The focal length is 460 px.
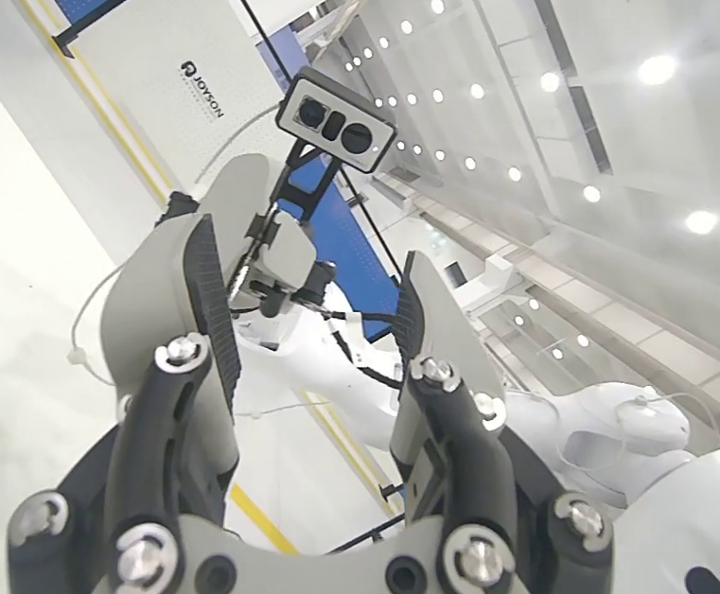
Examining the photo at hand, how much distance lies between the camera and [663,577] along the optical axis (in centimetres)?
38.2

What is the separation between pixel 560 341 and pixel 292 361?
9458 millimetres

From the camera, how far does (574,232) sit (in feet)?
27.301

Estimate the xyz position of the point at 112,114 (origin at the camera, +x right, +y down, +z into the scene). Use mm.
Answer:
(-1656, -1216, 2796)

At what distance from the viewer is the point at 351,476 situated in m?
3.859

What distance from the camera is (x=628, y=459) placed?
560mm

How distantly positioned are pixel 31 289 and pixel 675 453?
28.37 inches

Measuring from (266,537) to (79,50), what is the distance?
3022 mm

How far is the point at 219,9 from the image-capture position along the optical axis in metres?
2.635

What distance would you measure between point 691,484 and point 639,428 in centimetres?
11.8

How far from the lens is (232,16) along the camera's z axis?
2667mm

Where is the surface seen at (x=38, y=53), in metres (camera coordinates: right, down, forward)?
(-1.789, -1.353, 2.230)

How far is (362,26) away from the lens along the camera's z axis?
9.912 metres

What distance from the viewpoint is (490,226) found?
9.806 metres

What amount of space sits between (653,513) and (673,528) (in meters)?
0.025

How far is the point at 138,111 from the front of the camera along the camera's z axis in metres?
2.796

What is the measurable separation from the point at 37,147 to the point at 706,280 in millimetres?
8356

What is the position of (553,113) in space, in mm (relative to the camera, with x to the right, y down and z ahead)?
(3201, -3030, 7517)
